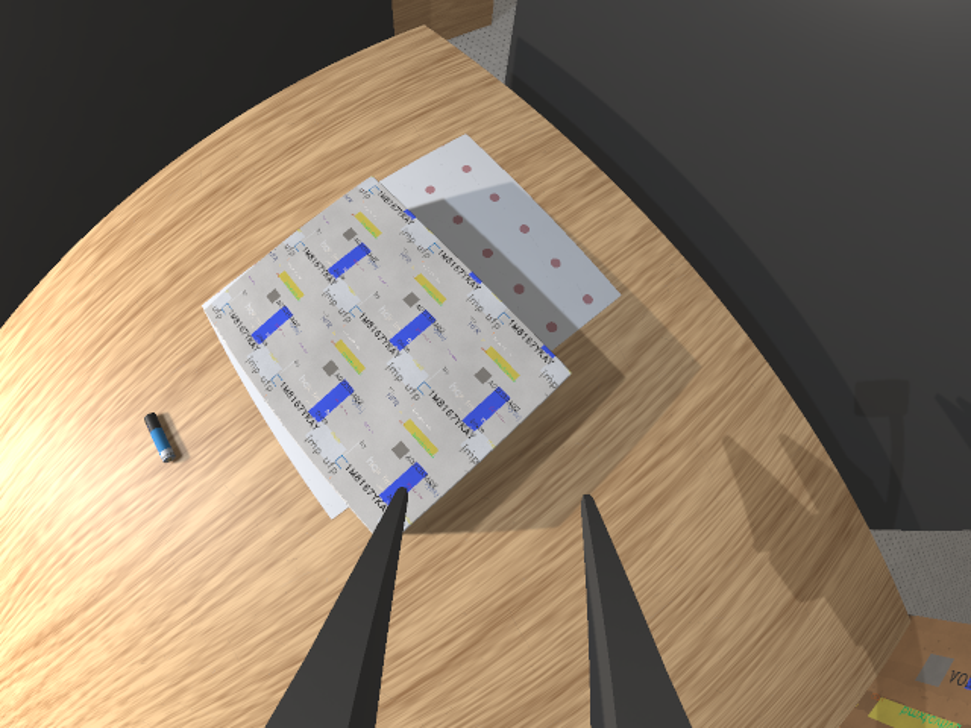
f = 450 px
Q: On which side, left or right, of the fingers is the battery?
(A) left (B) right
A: A
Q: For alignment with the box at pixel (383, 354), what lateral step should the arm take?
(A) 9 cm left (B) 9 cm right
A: A
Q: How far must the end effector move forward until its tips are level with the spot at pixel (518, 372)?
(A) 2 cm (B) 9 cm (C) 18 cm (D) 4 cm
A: C
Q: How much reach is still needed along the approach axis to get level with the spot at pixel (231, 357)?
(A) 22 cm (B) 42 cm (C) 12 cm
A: A
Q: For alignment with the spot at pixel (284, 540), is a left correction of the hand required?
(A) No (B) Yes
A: B
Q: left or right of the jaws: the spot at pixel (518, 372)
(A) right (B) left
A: A
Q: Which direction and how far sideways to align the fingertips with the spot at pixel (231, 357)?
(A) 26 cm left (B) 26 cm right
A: A
